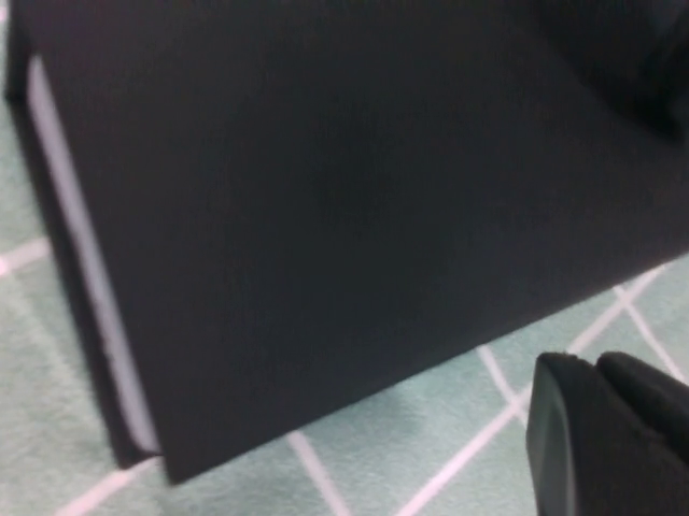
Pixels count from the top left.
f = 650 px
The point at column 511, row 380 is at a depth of 14.5 cm.
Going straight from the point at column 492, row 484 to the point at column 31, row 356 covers 9.3 cm.
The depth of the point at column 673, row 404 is 9.3 cm.
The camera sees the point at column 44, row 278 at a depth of 10.7 cm.
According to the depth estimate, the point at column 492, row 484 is 13.7 cm from the camera.
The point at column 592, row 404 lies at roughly 9.2 cm from the camera.
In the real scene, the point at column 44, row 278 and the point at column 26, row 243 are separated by 0.6 cm, point to point.
